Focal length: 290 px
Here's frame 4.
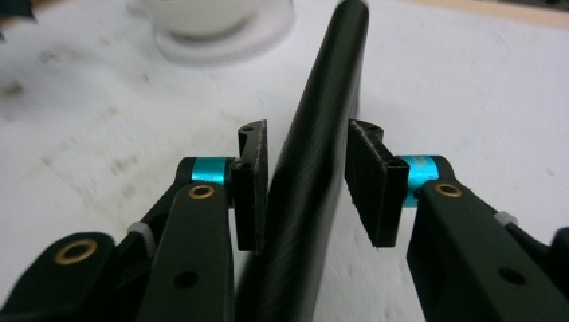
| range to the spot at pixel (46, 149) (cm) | 25.7 |
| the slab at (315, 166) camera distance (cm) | 11.2 |
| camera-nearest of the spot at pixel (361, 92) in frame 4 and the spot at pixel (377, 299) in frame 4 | spot at pixel (377, 299) in frame 4 |
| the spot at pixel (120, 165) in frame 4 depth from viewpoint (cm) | 23.4 |
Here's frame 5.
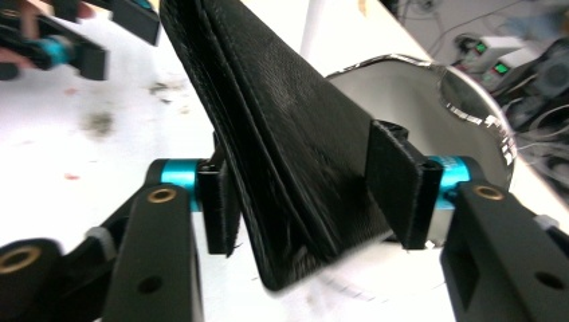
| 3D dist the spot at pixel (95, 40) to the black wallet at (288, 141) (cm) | 31.9 |
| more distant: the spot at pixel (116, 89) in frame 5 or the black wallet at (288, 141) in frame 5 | spot at pixel (116, 89) in frame 5 |
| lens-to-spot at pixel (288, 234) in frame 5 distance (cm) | 10.0 |
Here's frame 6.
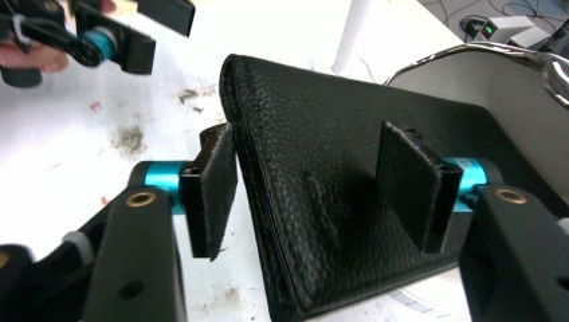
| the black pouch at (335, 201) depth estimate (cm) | 10.6 |
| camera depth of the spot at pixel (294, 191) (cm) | 10.2 |
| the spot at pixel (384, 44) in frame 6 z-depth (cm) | 33.0 |
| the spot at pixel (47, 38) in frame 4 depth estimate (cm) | 39.5 |
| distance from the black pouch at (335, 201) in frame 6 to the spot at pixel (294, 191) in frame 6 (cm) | 1.7 |
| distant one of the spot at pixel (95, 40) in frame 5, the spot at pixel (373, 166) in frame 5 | spot at pixel (95, 40) in frame 5 |
